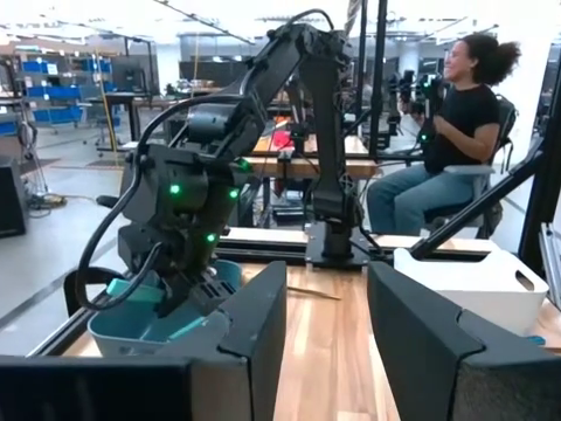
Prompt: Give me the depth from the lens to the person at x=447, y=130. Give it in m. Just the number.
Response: 1.82

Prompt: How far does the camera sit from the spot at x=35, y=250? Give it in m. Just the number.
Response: 2.87

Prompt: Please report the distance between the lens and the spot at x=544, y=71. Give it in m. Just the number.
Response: 3.64

